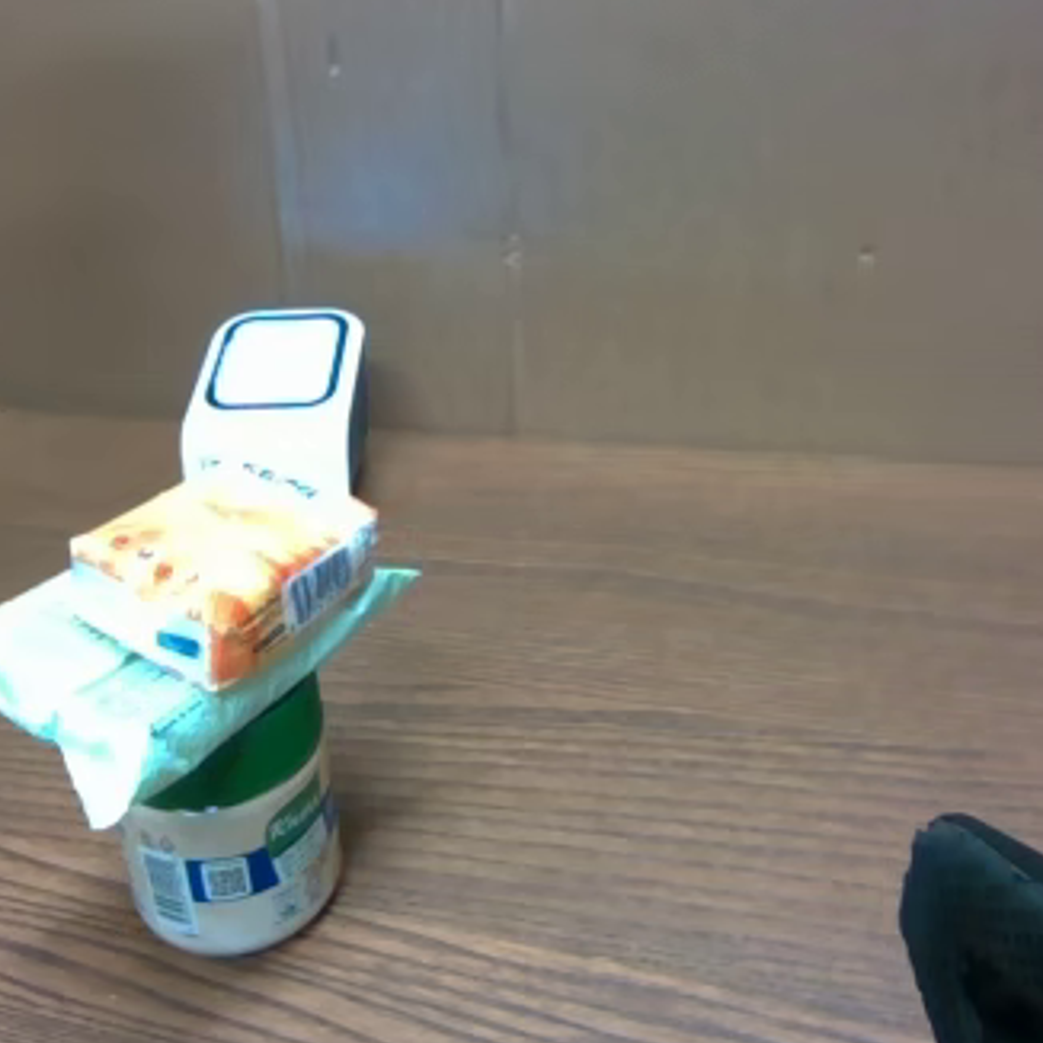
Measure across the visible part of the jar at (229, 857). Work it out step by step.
Physical size ≈ 6.8 cm
Edge pixels: (144, 921), (327, 785)
Size in pixels = sqrt((327 - 144)^2 + (921 - 785)^2) = 228 px
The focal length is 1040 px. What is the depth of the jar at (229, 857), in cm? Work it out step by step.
Depth = focal length * physical size / size in pixels = 1040 * 6.8 / 228 = 31.0 cm
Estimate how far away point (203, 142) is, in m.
0.646
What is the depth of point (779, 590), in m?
0.472
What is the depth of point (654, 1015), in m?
0.284
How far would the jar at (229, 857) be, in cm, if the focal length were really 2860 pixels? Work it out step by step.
Depth = focal length * physical size / size in pixels = 2860 * 6.8 / 228 = 85.3 cm
